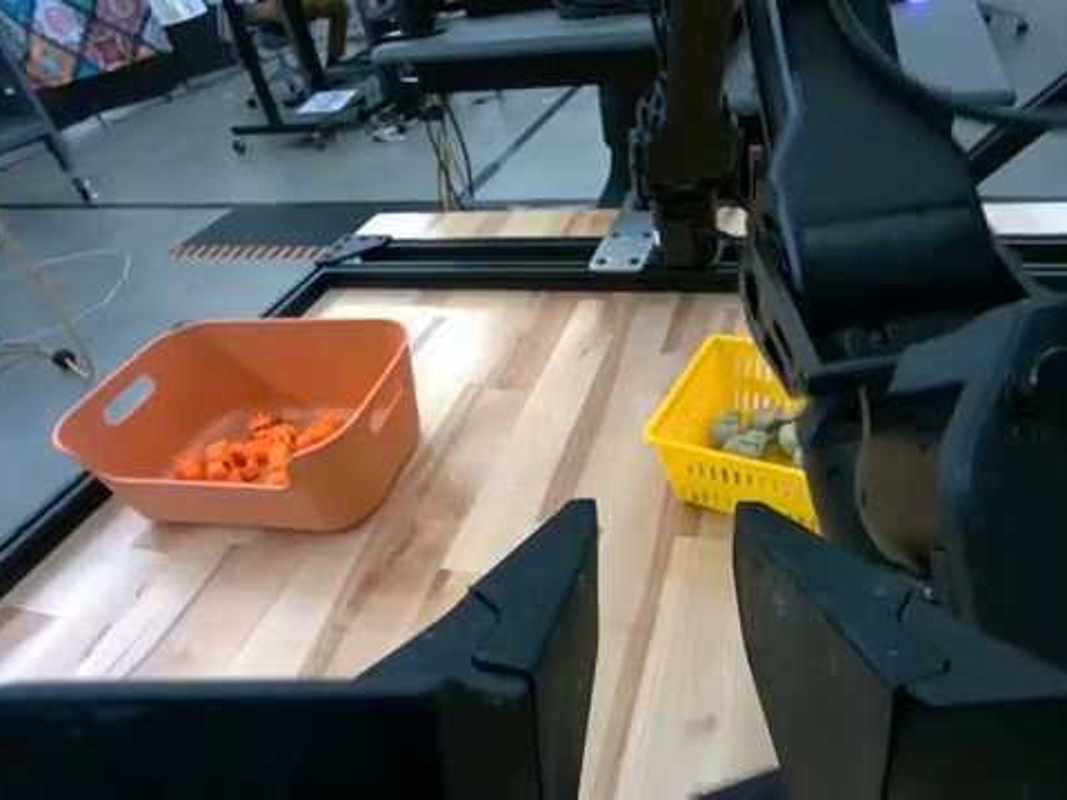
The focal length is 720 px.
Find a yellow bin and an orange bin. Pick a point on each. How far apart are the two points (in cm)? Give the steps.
Yellow bin: pixel (725, 381), depth ≈ 47.7 cm
Orange bin: pixel (301, 370), depth ≈ 53.1 cm
Gap in the image plane ≈ 30.4 cm
Depth gap = 53.1 − 47.7 = 5.4 cm
Distance = √(gap in the image plane² + depth gap²) = √(30.4² + 5.4²) = 30.9 cm
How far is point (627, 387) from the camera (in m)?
0.535
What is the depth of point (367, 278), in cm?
71.4
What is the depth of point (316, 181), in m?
3.608
